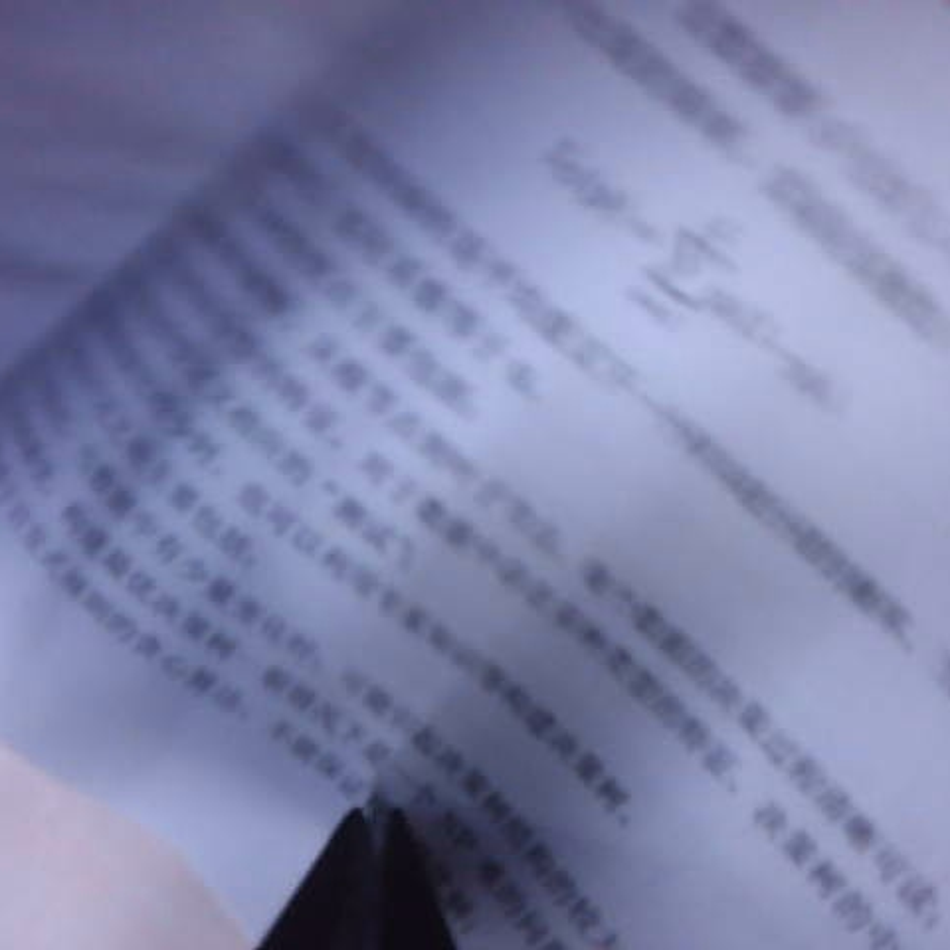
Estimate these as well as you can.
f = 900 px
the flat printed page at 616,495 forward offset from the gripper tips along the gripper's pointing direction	2 cm
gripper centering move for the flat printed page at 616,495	right 2 cm / up 3 cm
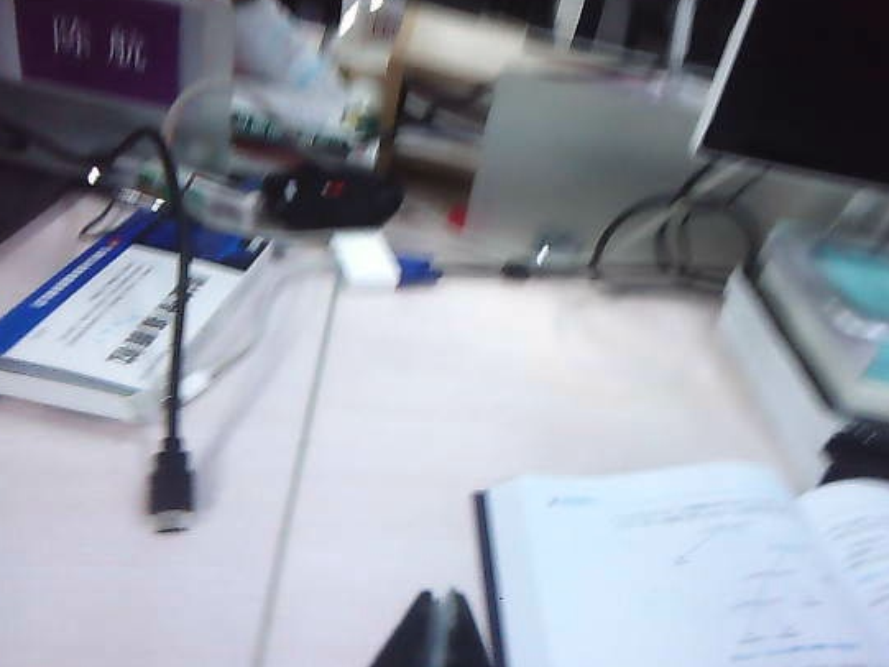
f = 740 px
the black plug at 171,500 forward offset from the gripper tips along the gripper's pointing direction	20 cm
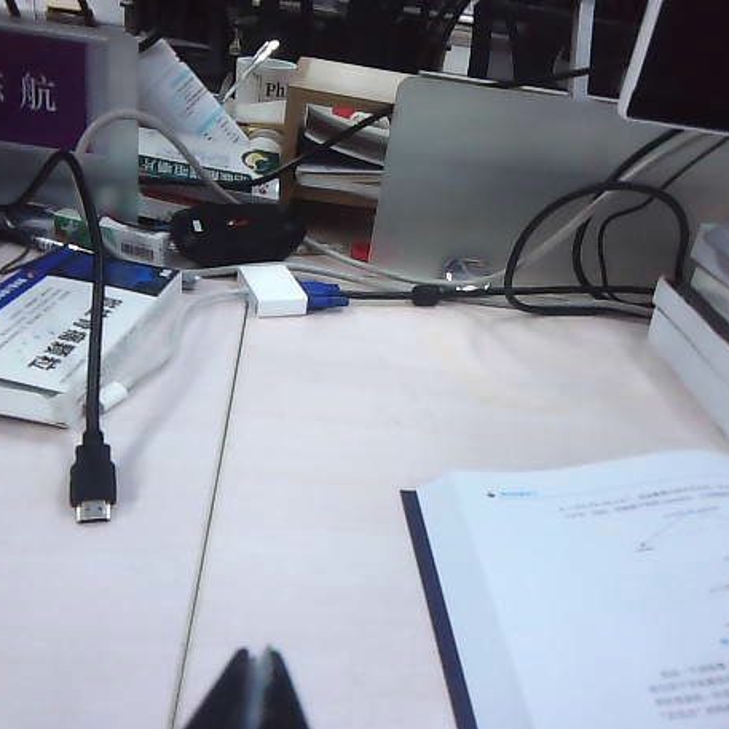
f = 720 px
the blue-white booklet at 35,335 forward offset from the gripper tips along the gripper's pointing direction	32 cm
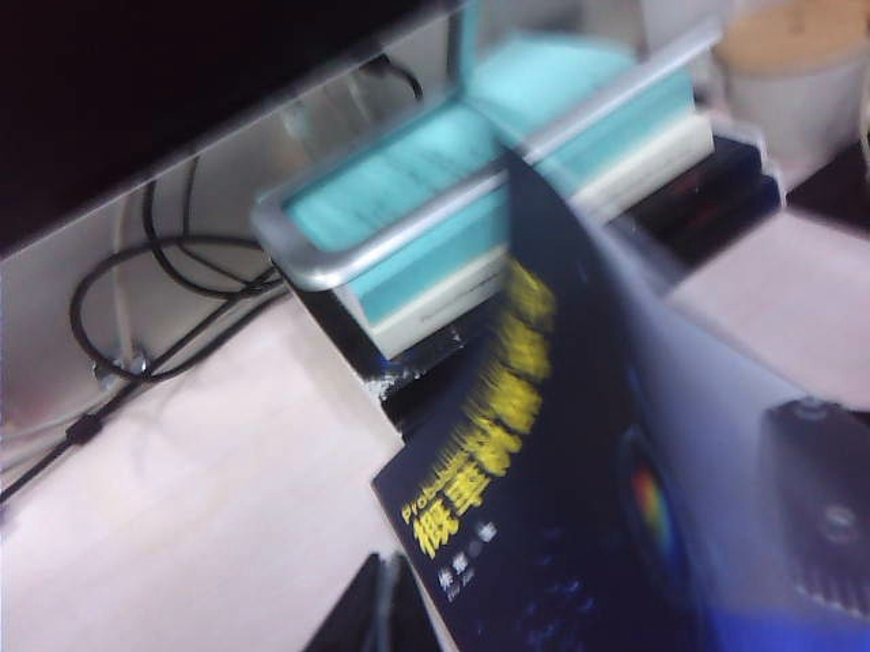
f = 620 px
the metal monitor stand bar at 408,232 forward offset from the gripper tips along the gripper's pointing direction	26 cm
